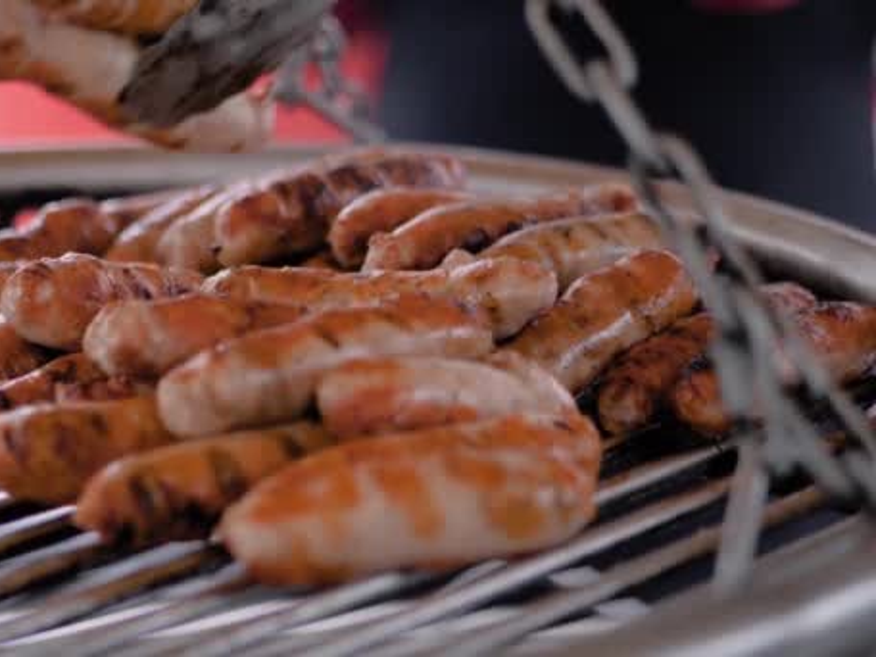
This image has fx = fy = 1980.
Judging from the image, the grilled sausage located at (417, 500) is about 110 millimetres long.
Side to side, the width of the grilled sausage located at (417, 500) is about 40 millimetres.
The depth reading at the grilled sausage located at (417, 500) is 568 millimetres.
